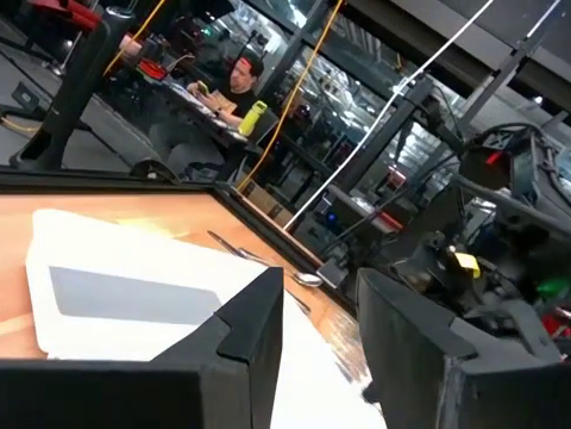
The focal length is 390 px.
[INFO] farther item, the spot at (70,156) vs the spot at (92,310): the spot at (70,156)
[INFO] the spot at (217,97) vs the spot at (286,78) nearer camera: the spot at (217,97)
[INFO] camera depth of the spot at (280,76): 10.9 feet
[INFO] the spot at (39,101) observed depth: 8.4 feet
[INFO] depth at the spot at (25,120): 8.0 feet
